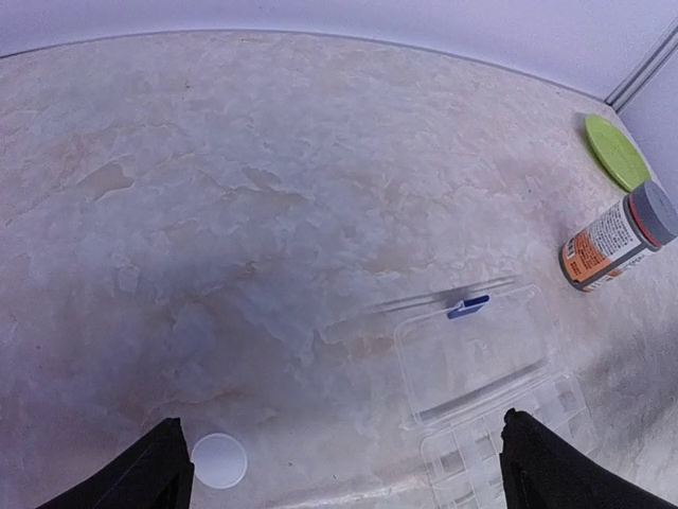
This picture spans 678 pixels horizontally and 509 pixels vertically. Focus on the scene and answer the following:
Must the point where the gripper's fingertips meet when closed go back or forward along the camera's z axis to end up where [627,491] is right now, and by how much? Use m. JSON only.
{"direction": "back", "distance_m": 0.047}

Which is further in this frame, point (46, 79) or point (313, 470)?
point (46, 79)

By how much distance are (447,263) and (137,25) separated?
402mm

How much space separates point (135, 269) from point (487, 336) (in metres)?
0.234

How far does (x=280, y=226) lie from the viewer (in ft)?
0.790

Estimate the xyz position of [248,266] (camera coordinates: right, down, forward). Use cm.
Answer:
(-5.5, 0.7, 22.2)

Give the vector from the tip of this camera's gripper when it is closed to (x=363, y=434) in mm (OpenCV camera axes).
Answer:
(12, 50, 99)

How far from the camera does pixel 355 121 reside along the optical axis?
307 millimetres

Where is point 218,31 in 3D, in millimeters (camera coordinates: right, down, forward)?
(-127, -233, 330)

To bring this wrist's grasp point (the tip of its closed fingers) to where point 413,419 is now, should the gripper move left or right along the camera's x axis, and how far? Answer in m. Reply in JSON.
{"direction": "right", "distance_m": 0.042}

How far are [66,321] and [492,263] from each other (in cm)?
29.5

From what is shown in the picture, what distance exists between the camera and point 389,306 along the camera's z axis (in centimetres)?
23.5

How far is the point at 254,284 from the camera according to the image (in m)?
0.218

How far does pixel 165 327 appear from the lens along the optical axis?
0.630ft

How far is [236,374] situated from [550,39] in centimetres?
61.0

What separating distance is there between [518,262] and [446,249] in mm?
70

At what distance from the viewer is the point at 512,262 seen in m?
0.282

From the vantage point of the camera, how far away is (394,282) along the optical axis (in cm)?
24.4

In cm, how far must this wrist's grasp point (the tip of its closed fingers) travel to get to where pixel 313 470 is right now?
10.6

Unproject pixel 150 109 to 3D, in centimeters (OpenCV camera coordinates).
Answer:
(-15.1, -11.6, 25.8)

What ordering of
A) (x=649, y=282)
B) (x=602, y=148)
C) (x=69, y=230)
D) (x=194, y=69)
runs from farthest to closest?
(x=602, y=148) → (x=649, y=282) → (x=194, y=69) → (x=69, y=230)

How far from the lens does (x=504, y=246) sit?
28.6 cm

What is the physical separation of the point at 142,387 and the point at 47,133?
0.218 metres

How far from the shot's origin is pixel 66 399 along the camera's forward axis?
15.6 cm

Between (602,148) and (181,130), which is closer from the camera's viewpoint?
(181,130)

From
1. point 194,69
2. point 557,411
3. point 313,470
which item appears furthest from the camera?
point 194,69

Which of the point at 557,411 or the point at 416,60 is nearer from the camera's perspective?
the point at 557,411
